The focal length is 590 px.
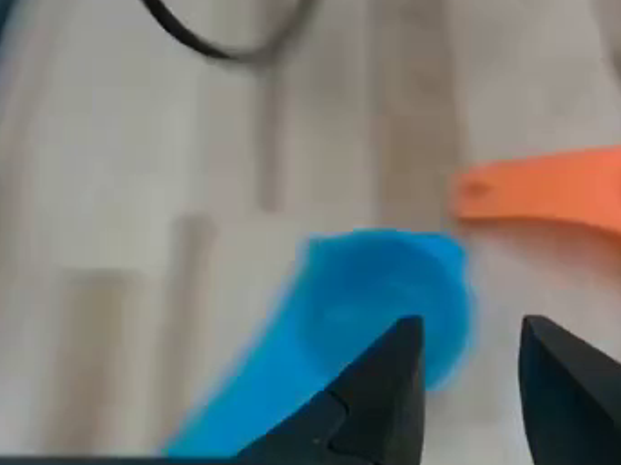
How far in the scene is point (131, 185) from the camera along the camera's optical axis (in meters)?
0.297

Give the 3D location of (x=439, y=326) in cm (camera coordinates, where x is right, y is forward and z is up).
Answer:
(4.5, 20.0, -3.3)

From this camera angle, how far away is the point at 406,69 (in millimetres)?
327

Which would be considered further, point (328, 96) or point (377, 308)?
point (328, 96)

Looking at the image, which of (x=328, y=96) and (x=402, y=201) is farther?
(x=328, y=96)

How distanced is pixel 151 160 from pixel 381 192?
4.43 inches

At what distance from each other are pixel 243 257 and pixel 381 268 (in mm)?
83

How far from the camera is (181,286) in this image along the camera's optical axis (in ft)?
0.875

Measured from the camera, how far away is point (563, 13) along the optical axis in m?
0.345

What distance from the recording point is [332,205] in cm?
28.3

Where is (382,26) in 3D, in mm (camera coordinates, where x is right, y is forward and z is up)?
(43, 346, 121)

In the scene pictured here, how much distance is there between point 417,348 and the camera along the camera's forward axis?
3.48 inches

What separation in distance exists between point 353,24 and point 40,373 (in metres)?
0.240

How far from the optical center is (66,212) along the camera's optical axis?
0.956 feet

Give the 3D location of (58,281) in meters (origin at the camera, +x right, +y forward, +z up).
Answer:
(-0.105, 0.273, -0.021)

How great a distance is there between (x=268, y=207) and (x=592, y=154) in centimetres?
15.4

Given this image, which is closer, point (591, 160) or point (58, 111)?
point (591, 160)

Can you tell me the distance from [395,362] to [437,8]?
318 millimetres

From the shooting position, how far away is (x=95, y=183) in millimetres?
299

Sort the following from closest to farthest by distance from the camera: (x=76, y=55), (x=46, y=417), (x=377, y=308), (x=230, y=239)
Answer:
1. (x=377, y=308)
2. (x=46, y=417)
3. (x=230, y=239)
4. (x=76, y=55)

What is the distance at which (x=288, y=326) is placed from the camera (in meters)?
0.215

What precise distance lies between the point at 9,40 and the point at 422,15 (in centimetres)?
22.8

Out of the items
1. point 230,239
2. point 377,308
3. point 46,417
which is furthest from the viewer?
point 230,239
